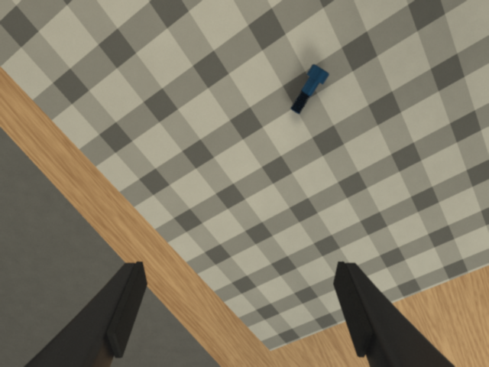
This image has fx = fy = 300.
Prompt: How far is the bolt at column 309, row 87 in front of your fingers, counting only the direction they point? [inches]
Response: Along where the gripper points, the separation between its tips and the bolt at column 309, row 87 is 4.5 inches.

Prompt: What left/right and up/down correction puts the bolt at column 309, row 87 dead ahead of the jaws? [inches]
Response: To aim the arm at the bolt at column 309, row 87, jog it 1.7 inches right and 1.5 inches up.

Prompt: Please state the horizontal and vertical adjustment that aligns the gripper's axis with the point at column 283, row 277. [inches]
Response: Centering the claw on the point at column 283, row 277 means moving it 1.5 inches right and 5.0 inches down.

